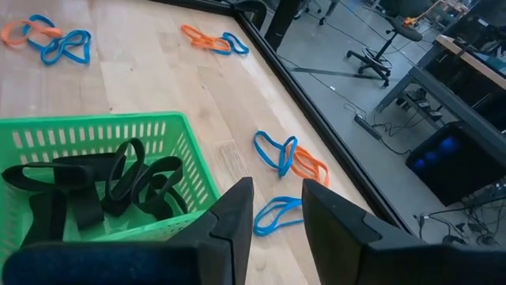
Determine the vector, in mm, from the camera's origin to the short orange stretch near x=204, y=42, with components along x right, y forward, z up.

(-93, 468, 186)

